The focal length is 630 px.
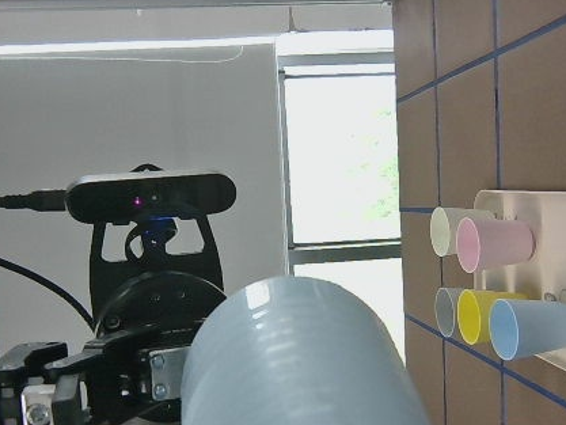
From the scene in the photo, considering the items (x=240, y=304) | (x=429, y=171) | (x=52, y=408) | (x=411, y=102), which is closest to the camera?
(x=240, y=304)

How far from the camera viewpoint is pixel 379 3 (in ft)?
4.586

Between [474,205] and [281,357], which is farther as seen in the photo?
[474,205]

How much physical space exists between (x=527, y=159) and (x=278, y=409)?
0.830 metres

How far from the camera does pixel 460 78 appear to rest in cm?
107.3

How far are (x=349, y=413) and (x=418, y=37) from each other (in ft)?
4.060

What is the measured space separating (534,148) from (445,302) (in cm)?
28.8

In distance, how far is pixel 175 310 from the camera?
0.292 meters

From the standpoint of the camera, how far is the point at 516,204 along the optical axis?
89.7 cm

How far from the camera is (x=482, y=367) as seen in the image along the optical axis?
1041 millimetres

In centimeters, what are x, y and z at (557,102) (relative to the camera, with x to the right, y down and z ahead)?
(34.2, -13.7, 79.4)

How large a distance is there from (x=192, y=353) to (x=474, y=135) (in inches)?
36.84

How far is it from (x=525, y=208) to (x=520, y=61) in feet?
0.662

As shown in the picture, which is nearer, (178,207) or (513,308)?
(178,207)

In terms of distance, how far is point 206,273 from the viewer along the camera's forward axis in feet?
1.123

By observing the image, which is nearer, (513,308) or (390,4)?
(513,308)

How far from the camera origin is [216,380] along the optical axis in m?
0.144

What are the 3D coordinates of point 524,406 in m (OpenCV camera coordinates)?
(0.352, 0.283, 0.902)

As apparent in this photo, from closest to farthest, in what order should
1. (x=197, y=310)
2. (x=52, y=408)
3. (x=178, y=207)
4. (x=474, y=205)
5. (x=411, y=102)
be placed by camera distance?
(x=52, y=408), (x=197, y=310), (x=178, y=207), (x=474, y=205), (x=411, y=102)

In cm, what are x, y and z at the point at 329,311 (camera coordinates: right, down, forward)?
(1.2, 2.5, 15.9)

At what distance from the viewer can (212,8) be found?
4.490ft

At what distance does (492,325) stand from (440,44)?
1.858 ft

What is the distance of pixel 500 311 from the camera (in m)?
0.787
